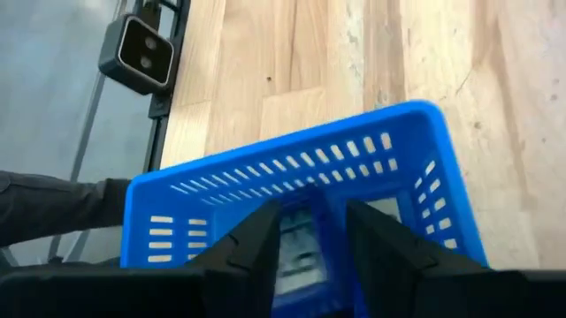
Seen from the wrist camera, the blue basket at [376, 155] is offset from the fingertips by 3.1 cm right.
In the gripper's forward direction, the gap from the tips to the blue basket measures 2.6 cm.
